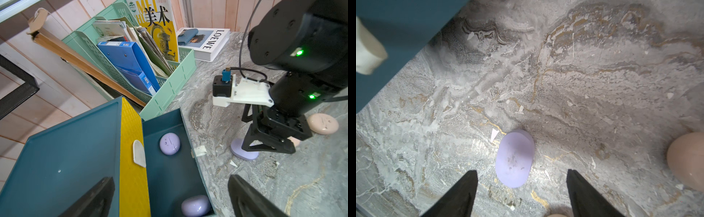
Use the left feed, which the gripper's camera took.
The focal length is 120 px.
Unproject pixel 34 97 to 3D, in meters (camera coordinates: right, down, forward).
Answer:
(-0.421, -0.041, 0.376)

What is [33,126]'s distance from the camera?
1.298 feet

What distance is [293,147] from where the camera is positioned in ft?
0.588

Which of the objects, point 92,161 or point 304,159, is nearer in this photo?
point 92,161

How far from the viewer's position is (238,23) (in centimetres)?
59.9

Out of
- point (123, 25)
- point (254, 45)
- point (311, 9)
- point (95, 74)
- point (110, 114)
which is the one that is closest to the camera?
point (311, 9)

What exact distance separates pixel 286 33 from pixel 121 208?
21.8 cm

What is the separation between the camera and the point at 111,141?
167mm

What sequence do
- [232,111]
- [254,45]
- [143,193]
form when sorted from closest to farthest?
1. [254,45]
2. [143,193]
3. [232,111]

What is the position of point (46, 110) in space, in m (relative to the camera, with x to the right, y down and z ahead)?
(-0.415, -0.002, 0.406)

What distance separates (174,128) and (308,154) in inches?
11.93

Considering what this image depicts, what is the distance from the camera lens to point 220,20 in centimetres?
63.7

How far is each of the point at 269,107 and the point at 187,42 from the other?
0.485 m

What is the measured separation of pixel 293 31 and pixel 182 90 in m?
0.378

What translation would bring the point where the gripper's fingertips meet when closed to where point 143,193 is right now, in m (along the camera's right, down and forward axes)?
(-0.038, 0.055, 0.072)

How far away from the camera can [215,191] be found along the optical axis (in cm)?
28.4

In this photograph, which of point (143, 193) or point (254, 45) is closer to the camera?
point (254, 45)

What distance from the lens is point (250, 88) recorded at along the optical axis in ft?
0.659

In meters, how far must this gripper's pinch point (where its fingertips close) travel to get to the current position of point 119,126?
0.110

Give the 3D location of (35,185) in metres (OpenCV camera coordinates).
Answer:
(-0.188, 0.097, 0.167)

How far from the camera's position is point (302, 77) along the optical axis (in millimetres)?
153

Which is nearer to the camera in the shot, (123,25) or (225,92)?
(225,92)

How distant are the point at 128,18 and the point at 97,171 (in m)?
0.472

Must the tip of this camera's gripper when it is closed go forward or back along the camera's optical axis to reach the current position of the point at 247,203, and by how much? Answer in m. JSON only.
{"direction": "back", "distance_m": 0.018}

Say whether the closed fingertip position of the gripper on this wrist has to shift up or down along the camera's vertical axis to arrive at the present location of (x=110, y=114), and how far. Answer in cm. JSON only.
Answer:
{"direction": "up", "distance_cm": 4.5}

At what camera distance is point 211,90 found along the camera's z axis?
43.8 centimetres
